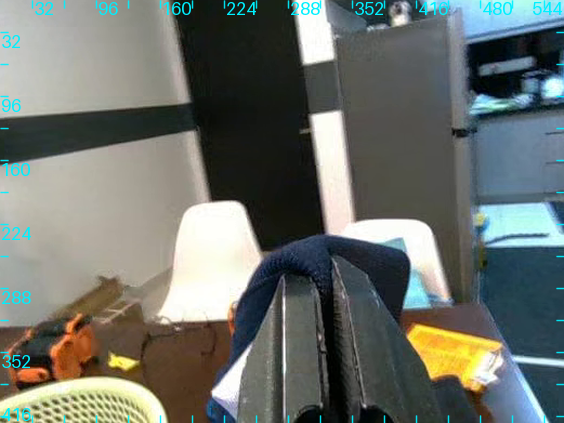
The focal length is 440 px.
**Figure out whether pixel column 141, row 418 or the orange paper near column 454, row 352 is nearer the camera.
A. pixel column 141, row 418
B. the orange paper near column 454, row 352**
A

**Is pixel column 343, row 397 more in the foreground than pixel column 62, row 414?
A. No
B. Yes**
B

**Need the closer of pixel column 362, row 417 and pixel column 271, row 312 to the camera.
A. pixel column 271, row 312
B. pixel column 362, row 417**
B

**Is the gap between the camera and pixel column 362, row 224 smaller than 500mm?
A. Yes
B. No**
B

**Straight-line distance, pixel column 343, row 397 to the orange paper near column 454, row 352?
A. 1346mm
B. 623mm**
B

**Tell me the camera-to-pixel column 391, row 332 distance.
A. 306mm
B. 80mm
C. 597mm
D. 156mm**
B

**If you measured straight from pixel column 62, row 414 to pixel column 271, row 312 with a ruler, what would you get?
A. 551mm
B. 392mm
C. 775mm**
A

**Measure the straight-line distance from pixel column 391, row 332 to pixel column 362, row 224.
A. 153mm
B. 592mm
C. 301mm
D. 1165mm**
D

